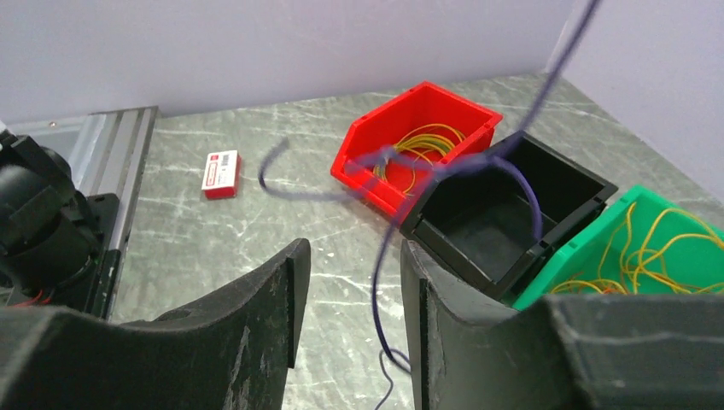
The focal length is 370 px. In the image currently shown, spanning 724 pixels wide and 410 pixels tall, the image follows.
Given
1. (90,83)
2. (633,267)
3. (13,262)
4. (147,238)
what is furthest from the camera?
(90,83)

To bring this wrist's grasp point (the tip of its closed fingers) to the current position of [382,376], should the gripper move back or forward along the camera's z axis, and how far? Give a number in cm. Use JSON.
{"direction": "forward", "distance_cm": 16.1}

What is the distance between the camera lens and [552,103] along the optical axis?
61.7 cm

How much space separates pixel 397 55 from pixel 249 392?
2.018ft

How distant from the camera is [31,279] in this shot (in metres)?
0.323

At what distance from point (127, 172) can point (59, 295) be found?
18.3 centimetres

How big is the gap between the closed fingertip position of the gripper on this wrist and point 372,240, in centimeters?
26.2

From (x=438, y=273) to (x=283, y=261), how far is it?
4.7 cm

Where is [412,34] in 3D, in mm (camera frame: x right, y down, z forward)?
(71, -273, 597)

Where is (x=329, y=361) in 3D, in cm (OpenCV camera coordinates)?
(-3.4, 13.6, 31.8)

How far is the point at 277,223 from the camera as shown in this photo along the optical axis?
42.2cm

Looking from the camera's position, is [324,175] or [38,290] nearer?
[38,290]

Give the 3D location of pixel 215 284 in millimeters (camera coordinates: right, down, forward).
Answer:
(-152, 81, 367)

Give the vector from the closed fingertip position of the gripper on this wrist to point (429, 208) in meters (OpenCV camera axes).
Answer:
(0.069, -0.013, 0.232)

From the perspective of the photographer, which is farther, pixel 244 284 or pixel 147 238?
pixel 147 238

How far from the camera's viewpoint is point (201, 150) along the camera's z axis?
1.671ft

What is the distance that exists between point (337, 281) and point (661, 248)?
12.61 inches

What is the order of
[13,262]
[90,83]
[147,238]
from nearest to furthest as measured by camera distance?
1. [13,262]
2. [147,238]
3. [90,83]

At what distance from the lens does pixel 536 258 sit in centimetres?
30.4

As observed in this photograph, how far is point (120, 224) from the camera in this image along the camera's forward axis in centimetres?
41.4

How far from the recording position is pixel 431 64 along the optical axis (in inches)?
25.39

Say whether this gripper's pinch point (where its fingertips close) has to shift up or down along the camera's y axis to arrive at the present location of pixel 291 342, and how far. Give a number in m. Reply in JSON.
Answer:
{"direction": "down", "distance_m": 0.024}

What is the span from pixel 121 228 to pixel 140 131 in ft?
0.617

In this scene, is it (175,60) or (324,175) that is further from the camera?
(175,60)

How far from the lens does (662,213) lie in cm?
34.2

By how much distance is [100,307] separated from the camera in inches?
13.58

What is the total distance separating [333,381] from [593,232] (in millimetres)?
257
